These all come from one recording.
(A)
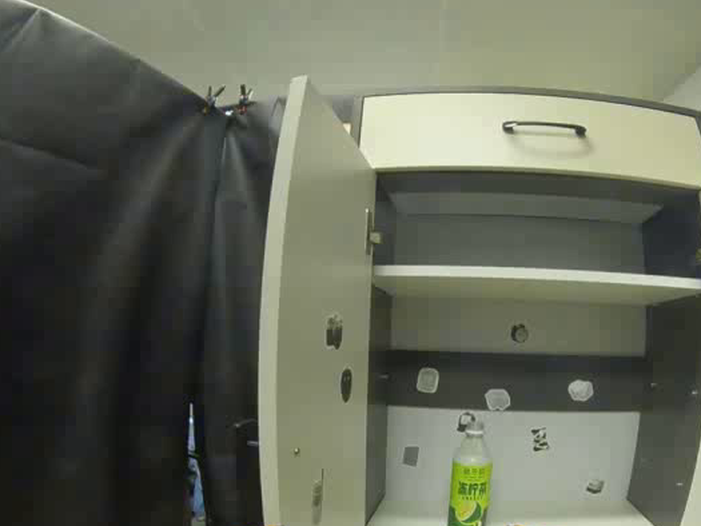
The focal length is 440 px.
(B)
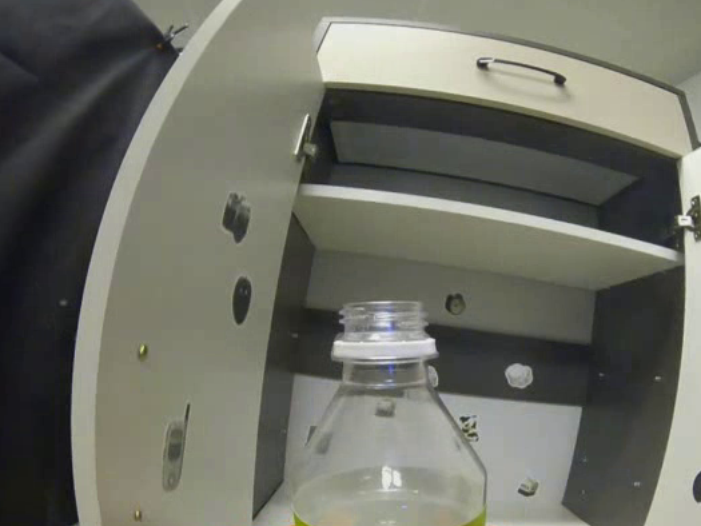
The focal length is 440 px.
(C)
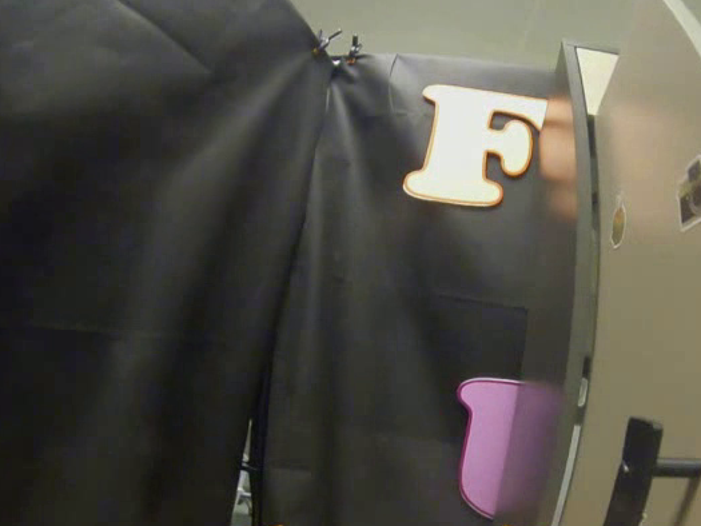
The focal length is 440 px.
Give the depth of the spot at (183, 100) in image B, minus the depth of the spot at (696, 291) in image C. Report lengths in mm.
41 mm.
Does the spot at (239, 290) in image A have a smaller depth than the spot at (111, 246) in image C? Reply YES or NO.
NO.
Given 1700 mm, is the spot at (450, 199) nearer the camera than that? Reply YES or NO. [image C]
YES.
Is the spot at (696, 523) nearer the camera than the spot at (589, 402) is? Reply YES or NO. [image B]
YES.
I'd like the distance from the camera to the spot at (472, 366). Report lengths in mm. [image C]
About 666 mm.
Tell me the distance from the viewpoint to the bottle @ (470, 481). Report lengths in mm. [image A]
About 501 mm.
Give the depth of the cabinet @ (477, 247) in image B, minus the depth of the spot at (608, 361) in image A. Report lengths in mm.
-97 mm.
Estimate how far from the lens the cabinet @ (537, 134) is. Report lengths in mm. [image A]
About 508 mm.
